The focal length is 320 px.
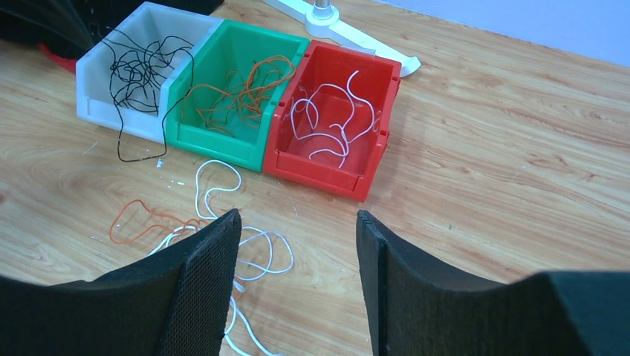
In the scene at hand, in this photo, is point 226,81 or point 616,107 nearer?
point 226,81

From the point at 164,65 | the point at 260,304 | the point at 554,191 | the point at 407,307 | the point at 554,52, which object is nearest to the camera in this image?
the point at 407,307

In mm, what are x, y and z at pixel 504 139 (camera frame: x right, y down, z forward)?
(268, -52, 441)

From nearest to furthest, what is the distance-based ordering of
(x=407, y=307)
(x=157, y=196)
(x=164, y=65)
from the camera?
(x=407, y=307) → (x=157, y=196) → (x=164, y=65)

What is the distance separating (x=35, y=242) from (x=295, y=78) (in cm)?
32.9

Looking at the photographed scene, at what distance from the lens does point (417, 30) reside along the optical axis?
56.7 centimetres

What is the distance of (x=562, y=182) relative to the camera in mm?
407

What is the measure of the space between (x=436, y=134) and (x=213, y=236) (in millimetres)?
399

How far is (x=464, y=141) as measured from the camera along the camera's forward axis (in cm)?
43.5

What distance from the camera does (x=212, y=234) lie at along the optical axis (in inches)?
4.21

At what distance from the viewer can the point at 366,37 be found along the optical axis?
1.683 feet

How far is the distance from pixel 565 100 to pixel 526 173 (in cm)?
18.1

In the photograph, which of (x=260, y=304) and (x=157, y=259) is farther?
(x=260, y=304)

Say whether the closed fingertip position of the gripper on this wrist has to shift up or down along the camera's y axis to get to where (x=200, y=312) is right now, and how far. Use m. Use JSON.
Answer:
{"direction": "down", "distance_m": 0.020}

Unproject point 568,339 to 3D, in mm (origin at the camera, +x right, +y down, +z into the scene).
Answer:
(26, 16, 32)

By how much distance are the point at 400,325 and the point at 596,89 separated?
0.637 meters

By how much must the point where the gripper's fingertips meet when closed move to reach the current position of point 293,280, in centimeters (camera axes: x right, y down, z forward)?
(-1.3, 8.7, 17.5)

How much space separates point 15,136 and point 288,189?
1.166 feet

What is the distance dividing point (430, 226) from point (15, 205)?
467 mm

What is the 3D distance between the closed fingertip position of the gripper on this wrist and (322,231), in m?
0.211

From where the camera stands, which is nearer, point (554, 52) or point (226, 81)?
point (226, 81)

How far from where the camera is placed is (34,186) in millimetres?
365

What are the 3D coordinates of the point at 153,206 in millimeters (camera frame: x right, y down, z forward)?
(-180, 34, 360)

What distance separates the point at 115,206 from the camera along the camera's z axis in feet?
1.172

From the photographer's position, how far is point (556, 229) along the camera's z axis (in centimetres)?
37.1

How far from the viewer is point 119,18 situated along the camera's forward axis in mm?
484

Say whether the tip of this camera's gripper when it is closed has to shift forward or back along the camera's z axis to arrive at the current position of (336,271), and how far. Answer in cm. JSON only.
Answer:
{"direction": "forward", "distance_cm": 18.2}
